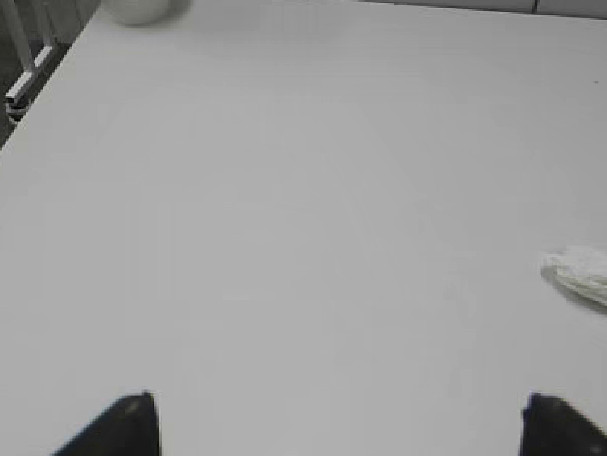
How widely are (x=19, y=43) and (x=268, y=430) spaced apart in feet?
3.823

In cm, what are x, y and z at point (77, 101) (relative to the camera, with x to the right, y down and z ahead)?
(-17.0, -9.5, 57.7)

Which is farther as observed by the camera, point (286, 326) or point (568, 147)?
point (568, 147)

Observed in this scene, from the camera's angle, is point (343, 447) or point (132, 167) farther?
point (132, 167)

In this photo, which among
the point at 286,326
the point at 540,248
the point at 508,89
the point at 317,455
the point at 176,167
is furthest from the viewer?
the point at 508,89

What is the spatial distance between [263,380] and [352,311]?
70 millimetres

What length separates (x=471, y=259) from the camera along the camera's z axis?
47.0 centimetres

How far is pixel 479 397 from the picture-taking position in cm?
40.0

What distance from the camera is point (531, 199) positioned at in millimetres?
511

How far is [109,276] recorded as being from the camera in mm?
457

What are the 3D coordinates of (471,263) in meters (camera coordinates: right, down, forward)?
(0.106, 0.023, 0.468)

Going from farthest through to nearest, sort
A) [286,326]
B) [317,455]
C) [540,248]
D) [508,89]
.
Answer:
[508,89] > [540,248] > [286,326] > [317,455]

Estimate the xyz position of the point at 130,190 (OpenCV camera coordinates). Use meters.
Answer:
(-0.116, -0.025, 0.510)

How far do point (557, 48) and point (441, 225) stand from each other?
247 mm

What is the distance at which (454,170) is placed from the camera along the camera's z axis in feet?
1.738

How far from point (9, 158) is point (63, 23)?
0.760 metres

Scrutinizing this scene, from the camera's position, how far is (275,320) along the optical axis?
435 millimetres

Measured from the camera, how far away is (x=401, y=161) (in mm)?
537

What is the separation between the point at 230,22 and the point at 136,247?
26.8cm

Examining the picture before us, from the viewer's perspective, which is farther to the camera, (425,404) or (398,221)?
(398,221)

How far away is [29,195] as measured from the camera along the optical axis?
1.658 feet

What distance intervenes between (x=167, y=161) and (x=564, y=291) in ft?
0.918

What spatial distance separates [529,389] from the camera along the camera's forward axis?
40.3 centimetres
